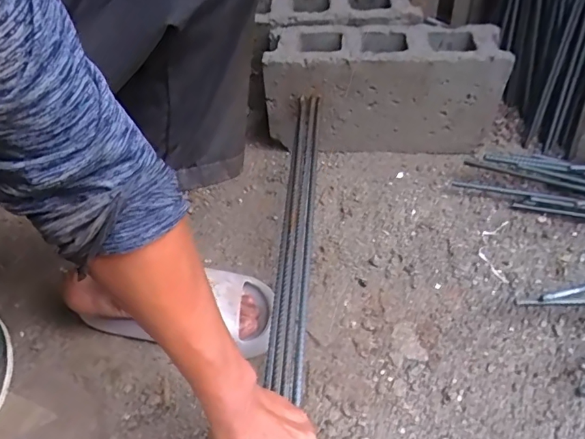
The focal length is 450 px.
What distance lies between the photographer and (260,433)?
16.13 inches

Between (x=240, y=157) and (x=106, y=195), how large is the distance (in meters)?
0.217

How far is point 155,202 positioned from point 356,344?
38.9 cm

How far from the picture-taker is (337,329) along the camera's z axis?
0.621 m

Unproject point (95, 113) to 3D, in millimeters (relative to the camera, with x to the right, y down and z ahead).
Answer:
(-120, -64, 273)

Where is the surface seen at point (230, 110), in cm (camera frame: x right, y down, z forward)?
(-6.4, -11.3, 46.5)

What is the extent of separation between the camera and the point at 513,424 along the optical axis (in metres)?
0.533

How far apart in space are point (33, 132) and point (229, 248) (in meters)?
0.483

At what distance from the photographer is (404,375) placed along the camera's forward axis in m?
0.569

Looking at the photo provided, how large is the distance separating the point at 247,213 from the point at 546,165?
0.482 m

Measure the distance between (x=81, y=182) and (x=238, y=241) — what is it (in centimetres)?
45.8

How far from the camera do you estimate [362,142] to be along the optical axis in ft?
2.656

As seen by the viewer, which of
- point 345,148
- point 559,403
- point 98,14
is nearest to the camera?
point 98,14

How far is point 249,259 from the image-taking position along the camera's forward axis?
0.709m

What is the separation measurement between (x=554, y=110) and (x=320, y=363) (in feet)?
2.203

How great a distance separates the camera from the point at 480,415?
541 mm

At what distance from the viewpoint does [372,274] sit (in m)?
0.672

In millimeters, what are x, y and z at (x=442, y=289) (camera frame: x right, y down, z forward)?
(216, 101, 651)

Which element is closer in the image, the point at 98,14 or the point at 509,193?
the point at 98,14

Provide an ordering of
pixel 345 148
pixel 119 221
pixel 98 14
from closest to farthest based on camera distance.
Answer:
pixel 119 221 < pixel 98 14 < pixel 345 148

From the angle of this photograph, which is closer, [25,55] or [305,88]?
[25,55]

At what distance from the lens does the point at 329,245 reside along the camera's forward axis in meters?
0.711
